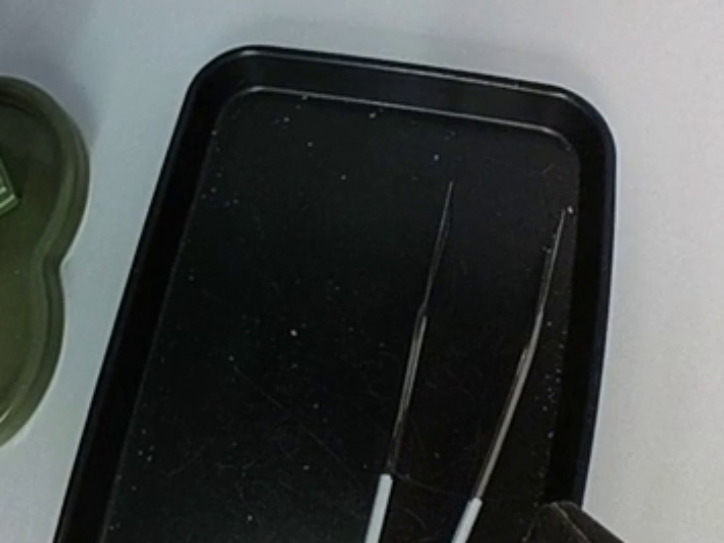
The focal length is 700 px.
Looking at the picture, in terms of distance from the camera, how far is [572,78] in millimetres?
405

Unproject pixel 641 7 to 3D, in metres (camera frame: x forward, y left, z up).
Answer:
(0.421, -0.192, 0.169)

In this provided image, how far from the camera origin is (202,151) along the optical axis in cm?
38.6

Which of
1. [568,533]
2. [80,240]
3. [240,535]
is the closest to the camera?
[568,533]

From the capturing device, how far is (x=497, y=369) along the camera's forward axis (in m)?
0.352

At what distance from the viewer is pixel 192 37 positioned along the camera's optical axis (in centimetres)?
41.8

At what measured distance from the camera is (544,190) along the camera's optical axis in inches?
15.04

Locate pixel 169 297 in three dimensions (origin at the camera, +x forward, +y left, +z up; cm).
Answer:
(36.5, 10.3, -1.5)

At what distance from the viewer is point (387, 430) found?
1.129 feet

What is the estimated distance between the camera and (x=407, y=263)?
37.0 centimetres

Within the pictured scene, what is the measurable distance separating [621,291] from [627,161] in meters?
0.078

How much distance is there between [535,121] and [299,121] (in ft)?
0.449

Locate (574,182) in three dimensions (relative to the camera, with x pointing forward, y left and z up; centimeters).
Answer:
(38.3, -12.1, 4.8)

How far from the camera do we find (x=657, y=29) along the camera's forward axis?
0.416 meters

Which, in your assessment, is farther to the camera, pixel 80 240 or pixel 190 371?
pixel 80 240

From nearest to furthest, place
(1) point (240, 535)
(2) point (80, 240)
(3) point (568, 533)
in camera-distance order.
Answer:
1. (3) point (568, 533)
2. (1) point (240, 535)
3. (2) point (80, 240)

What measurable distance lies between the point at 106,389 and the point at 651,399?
279 millimetres

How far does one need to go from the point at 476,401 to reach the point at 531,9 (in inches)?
9.72

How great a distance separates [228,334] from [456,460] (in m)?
0.133

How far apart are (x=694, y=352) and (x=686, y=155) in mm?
117

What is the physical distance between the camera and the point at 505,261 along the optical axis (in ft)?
1.212

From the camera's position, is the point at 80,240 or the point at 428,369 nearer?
the point at 428,369
